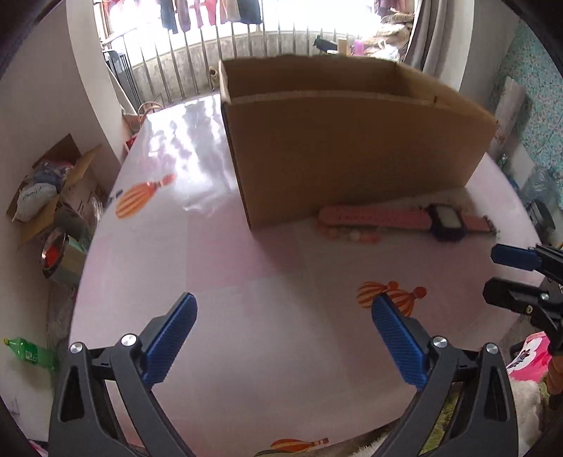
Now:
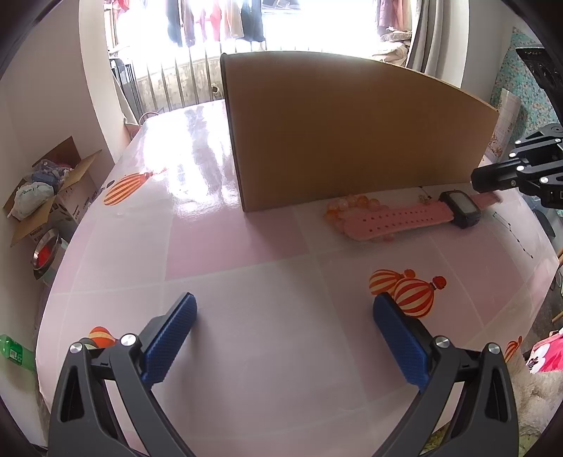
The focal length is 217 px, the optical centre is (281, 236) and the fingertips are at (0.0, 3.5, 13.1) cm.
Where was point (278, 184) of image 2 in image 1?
[279, 205]
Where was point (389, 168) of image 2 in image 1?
[381, 185]
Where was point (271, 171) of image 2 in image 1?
[271, 196]
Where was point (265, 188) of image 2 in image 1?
[268, 209]
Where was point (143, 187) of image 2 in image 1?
[153, 199]
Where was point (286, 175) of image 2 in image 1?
[286, 198]
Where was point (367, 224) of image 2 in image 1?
[359, 239]
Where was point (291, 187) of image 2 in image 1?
[291, 207]
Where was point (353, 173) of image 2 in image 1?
[347, 192]
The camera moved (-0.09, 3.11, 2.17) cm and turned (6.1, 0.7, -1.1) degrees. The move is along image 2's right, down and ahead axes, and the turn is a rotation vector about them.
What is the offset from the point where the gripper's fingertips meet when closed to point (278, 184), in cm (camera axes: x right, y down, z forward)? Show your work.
Same point in image 1: (279, 205)
Lens distortion: small
Without the rotation = (279, 205) rotated by (-6.1, -0.7, 1.1) degrees = (277, 228)
Parallax in y = 228 - 184 = 44 px
Pixels from centre = 228 - 236 = -8 px
Depth = (focal length · move down - pixels from centre · move ahead) / parallax = (217 · 3.11 - (-8) · 2.17) / 44 = (674.87 - (-17.36)) / 44 = 692.23 / 44 = 15.7 cm
Right of the camera = (x - centre x) · depth / focal length = (278 - 281) · 15.7 / 217 = -0.2 cm
Down from the camera = (y - centre y) · depth / focal length = (184 - 236) · 15.7 / 217 = -3.8 cm
From the fingertips = (right, down, depth) - fingertips = (-0.2, -3.8, 15.7) - (0.0, 3.5, 13.1) = (-0.2, -7.3, 2.6) cm
Between the fingers? no
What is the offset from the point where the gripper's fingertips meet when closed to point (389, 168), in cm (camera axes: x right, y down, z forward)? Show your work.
Same point in image 1: (381, 185)
Lens distortion: too large to triangulate
Depth ≈ 16.1 cm
Right of the camera ≈ 9.2 cm
Down from the camera ≈ -5.7 cm
From the fingertips = (right, down, depth) - fingertips = (9.2, -5.7, 16.1) - (0.0, 3.5, 13.1) = (9.2, -9.2, 3.0) cm
Between the fingers? no
